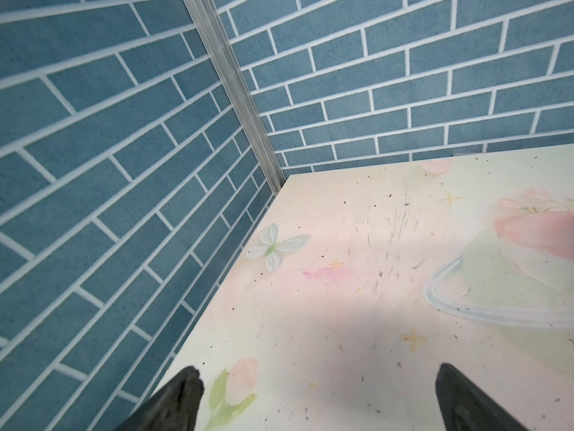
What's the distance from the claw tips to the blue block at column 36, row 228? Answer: 12.8 in
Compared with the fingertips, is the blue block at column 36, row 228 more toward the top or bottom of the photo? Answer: top
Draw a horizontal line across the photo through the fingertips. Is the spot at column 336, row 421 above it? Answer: no
